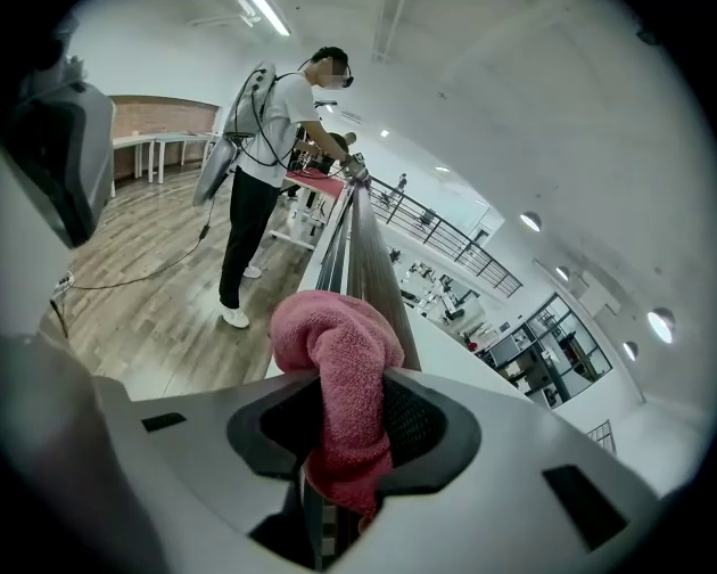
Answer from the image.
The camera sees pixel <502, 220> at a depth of 4.57 meters.
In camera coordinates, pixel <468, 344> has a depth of 7.35 meters.
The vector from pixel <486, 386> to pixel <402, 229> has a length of 4.87 meters.
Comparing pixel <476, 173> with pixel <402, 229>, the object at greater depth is pixel <402, 229>.
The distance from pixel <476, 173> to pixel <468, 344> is 7.21 meters.
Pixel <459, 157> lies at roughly 3.30 meters from the camera.
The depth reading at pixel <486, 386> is 1.23 meters.
